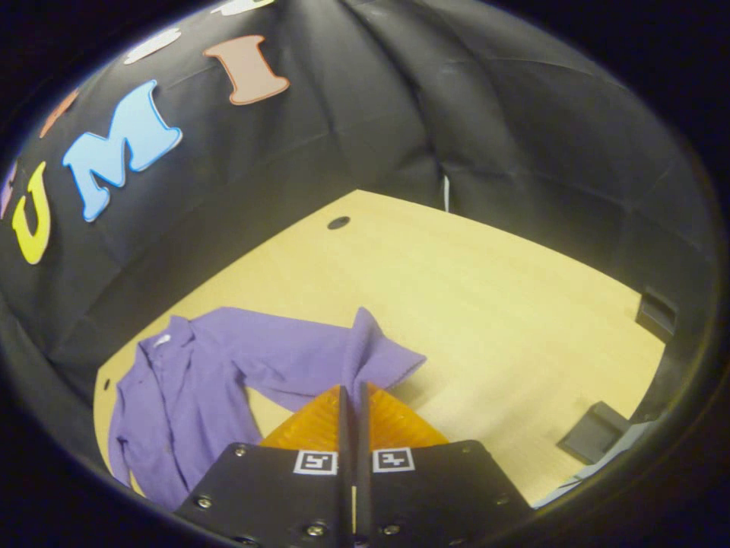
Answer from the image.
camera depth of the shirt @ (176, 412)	20.1 centimetres.
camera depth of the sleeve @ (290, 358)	25.1 centimetres.
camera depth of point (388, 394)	12.0 centimetres.
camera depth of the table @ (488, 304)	24.8 centimetres.
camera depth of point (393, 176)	63.2 centimetres.
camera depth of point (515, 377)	17.6 centimetres.
